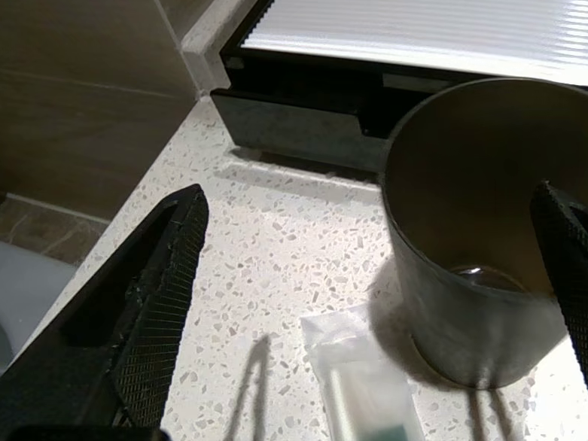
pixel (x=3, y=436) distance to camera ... 6.4 cm
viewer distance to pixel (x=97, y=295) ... 8.6 cm
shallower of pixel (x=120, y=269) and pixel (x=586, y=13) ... pixel (x=120, y=269)
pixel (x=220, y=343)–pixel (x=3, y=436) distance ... 18.2 cm
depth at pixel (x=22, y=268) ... 62.1 cm
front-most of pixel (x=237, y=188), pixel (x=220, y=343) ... pixel (x=220, y=343)
